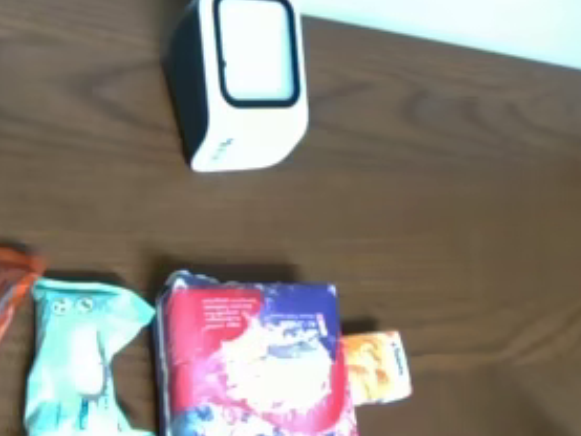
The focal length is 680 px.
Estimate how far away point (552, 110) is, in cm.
80.3
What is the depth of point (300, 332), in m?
0.46
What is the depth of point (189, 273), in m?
0.46
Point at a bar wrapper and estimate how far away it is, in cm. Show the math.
Position in the image: (256, 405)
Edge pixels: (160, 376), (340, 363)
Apparent size = √((340 - 160)² + (376 - 363)²) = 180 px
True size ≈ 12.4 cm
Distance = focal length × true size / apparent size = 680 × 12.4 / 180 = 46.8 cm
